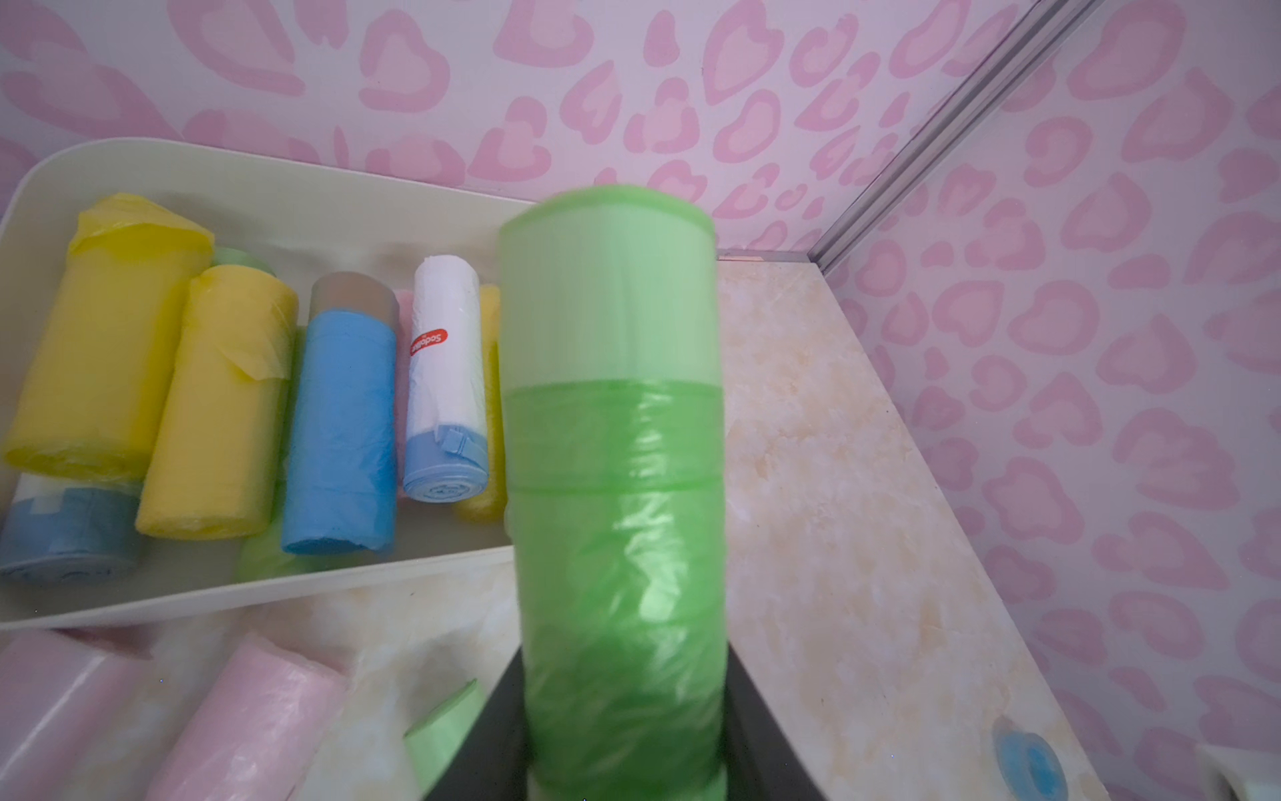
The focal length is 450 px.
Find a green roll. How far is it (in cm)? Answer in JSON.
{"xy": [607, 257], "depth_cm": 5.5}
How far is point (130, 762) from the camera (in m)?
0.208
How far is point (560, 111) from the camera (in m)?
0.365
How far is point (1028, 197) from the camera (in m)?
0.467
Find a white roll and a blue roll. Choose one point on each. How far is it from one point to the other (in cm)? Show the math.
White roll: pixel (447, 448), depth ≈ 23.8 cm
Blue roll: pixel (340, 488), depth ≈ 21.6 cm
Difference in the image plane ≈ 4.5 cm
Depth difference = 23.8 − 21.6 = 2.2 cm
Distance = √(difference in the image plane² + depth difference²) = √(4.5² + 2.2²) = 5.0 cm
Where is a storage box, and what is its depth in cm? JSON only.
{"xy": [322, 221], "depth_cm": 32.5}
